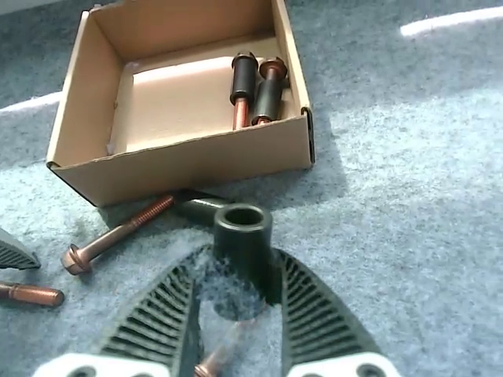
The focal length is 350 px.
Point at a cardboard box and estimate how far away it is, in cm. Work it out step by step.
Position in the image: (196, 161)
Opposite edges: (58, 108), (304, 84)
Span in the image = sqrt((304 - 58)^2 + (108 - 84)^2) = 247 px
Real span: about 15.2 cm
Depth = focal length * real span / span in the image = 350 * 15.2 / 247 = 21.5 cm
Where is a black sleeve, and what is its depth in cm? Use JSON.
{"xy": [244, 239], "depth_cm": 10.2}
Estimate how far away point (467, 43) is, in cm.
26.2
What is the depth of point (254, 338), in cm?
18.2
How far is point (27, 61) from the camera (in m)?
0.352
